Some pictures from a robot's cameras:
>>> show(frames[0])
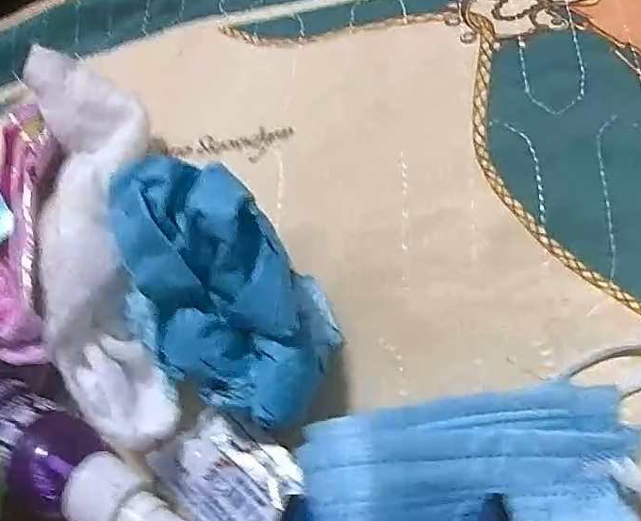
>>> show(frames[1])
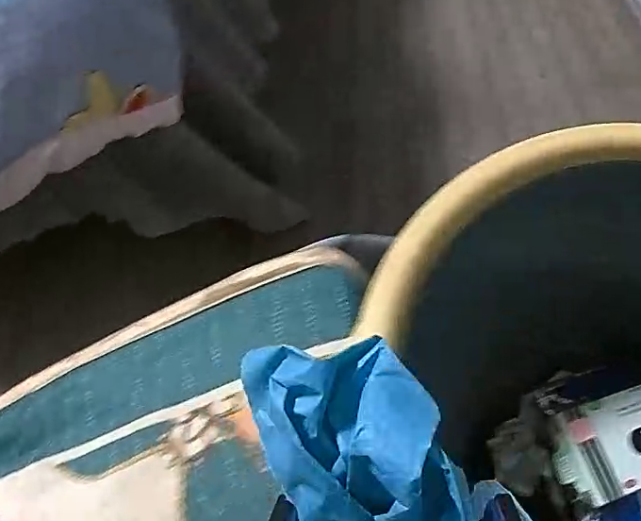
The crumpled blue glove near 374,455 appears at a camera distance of 9.5 centimeters.
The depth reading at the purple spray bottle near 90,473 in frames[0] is 13.7 centimeters.
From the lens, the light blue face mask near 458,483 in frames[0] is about 11.0 centimeters away.
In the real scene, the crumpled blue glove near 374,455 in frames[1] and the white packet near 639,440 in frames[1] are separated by 32.8 centimeters, point to point.
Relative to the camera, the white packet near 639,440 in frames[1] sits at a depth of 33.6 centimeters.
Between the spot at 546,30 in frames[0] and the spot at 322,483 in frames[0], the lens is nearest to the spot at 322,483 in frames[0].
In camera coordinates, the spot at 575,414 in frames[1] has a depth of 35.2 centimeters.
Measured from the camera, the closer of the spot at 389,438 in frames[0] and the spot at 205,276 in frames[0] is the spot at 389,438 in frames[0].
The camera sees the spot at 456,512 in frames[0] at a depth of 10.8 centimeters.
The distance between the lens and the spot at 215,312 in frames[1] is 33.2 centimeters.
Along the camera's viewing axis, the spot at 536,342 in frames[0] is 13.9 centimeters out.
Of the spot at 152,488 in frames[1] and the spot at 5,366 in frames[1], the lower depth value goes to the spot at 152,488 in frames[1].
